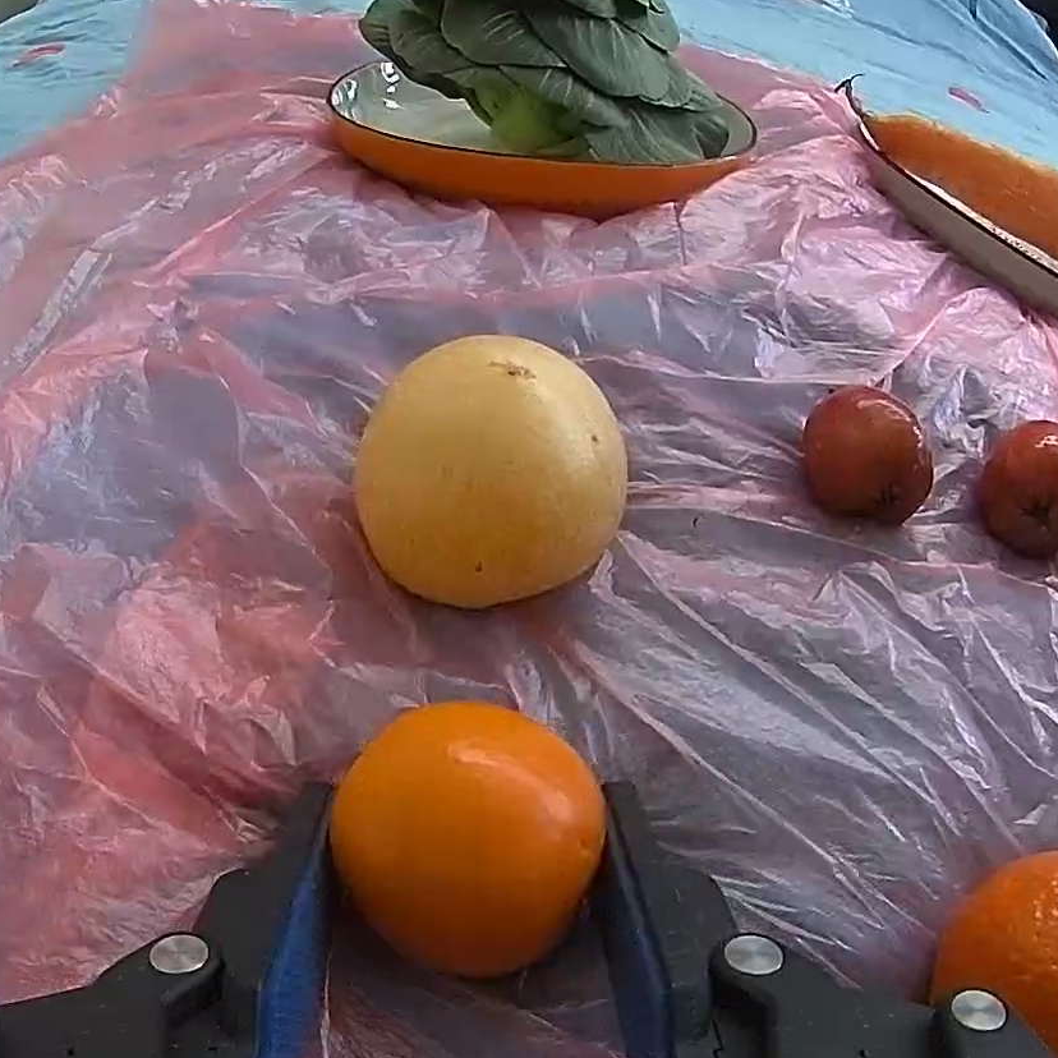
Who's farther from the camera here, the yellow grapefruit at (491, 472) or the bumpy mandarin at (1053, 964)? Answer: The yellow grapefruit
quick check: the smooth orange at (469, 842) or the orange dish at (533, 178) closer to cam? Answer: The smooth orange
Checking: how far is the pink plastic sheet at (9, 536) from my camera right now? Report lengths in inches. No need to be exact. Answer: Approximately 5 in
